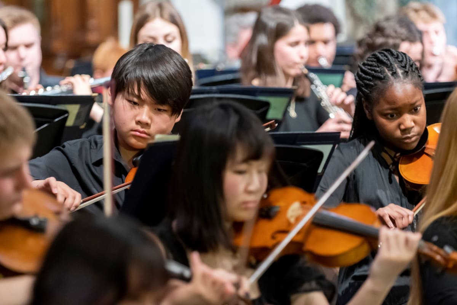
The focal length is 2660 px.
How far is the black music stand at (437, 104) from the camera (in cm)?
517.1
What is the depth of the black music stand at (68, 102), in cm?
510.3
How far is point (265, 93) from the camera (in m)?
5.313
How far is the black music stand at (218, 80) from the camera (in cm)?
643.4
